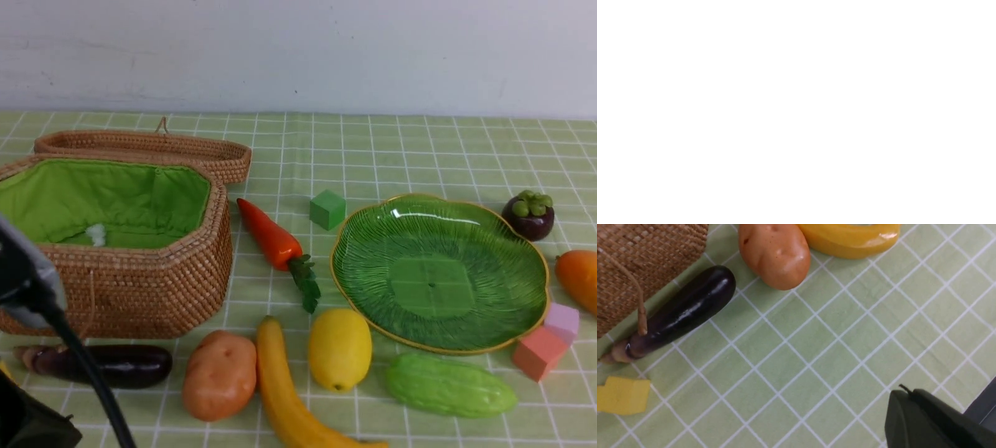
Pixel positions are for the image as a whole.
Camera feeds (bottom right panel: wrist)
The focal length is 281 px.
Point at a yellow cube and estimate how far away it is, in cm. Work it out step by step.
Pixel: (622, 395)
Edge pixels: (621, 414), (624, 377)
Apparent size = sqrt((624 - 621)**2 + (414 - 377)**2) = 37 px
Physical size ~ 3.6 cm
Distance = focal length * physical size / apparent size = 281 * 3.6 / 37 = 27.3 cm
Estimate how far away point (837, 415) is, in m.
0.310
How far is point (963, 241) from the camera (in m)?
0.362
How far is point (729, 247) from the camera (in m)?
0.341
